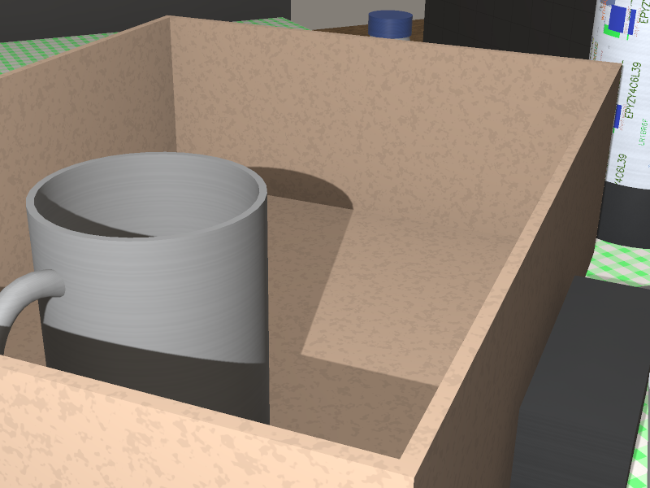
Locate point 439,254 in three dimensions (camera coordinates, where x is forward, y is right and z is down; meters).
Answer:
(0.581, 0.070, 0.007)

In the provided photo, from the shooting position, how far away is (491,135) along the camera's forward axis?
586 millimetres

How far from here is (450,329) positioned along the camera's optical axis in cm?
49.9

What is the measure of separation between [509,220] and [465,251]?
0.132 feet

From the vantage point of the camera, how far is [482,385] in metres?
0.273

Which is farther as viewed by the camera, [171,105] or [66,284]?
[171,105]

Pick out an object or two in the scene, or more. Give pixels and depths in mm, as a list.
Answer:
- mug (154,287): 333 mm

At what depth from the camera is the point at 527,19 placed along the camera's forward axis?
3.777 ft

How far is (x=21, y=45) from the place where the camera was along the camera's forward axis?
1.065 m

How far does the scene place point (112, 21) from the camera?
1.123 meters

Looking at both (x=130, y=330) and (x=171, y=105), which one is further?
(x=171, y=105)

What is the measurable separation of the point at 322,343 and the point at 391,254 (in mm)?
114

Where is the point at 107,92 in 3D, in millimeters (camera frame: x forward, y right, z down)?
(587, -134, -94)

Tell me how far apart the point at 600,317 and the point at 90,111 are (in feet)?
1.073

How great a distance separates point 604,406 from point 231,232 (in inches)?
5.96

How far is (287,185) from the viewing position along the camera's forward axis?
25.81 inches

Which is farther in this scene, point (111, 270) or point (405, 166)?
point (405, 166)

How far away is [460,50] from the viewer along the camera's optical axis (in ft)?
1.879
